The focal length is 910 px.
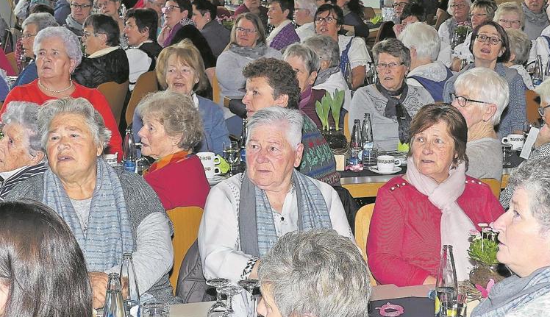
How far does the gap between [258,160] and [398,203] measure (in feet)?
2.12

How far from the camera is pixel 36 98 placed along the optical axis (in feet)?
19.4

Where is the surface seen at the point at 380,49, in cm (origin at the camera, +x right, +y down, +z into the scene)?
(73, -75, 632)

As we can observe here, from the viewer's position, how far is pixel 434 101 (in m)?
6.82

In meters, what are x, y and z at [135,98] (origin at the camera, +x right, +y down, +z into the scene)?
(-1.11, -0.48, 7.21)

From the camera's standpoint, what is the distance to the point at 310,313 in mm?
2271

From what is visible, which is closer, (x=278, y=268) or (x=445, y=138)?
(x=278, y=268)

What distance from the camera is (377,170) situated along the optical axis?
557cm

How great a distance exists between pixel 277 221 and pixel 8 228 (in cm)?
195

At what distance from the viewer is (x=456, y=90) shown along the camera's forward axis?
17.3 ft

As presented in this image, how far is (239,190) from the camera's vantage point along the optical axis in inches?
151

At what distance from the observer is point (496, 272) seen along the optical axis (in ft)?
11.0

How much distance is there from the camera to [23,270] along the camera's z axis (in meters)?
1.99

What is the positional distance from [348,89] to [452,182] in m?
3.86

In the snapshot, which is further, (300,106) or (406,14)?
(406,14)

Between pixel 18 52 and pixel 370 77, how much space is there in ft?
11.3

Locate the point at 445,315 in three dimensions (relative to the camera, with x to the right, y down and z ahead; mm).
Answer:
(573, 528, 3064)

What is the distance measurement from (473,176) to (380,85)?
5.19 ft

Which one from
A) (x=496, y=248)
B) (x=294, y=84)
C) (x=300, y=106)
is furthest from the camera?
(x=300, y=106)

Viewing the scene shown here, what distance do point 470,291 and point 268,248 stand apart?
0.87 metres

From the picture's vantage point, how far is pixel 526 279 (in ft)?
7.94

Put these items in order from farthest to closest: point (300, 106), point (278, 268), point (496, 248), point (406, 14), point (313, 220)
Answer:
1. point (406, 14)
2. point (300, 106)
3. point (313, 220)
4. point (496, 248)
5. point (278, 268)

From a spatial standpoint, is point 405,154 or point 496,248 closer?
point 496,248
